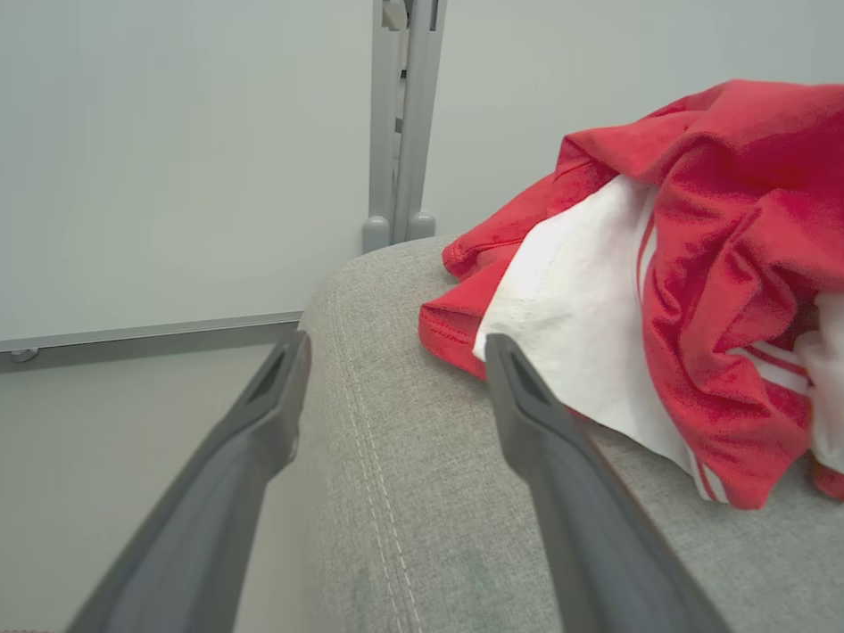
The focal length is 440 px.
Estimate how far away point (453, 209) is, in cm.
65.1
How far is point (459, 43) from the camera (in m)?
0.511
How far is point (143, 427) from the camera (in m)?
0.604
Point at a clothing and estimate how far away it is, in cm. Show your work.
Position in the image: (785, 194)
Opposite edges: (636, 440), (823, 86)
Size in the image = √((823 - 636)² + (440 - 86)²) = 400 px
Physical size ≈ 14.4 cm
Distance = focal length × physical size / size in the image = 440 × 14.4 / 400 = 15.8 cm
